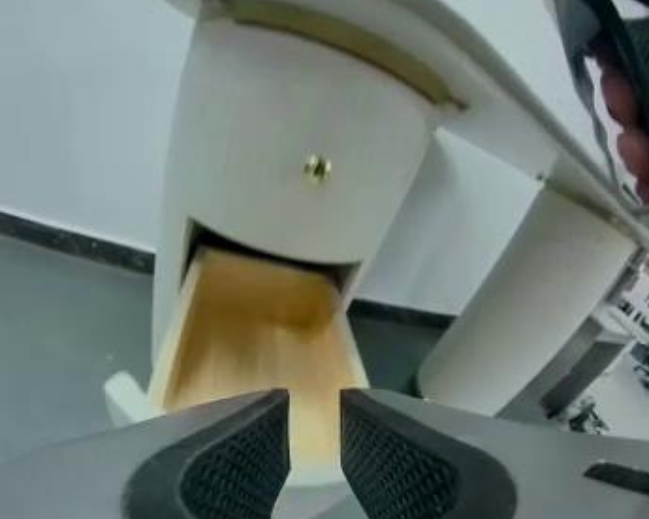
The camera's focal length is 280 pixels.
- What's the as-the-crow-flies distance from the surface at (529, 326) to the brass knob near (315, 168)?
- Close to 704 mm.
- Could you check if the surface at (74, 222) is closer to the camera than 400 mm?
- No.
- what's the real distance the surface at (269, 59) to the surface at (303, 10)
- Somewhere around 59 mm.
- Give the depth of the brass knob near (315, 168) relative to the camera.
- Depth: 290 mm.
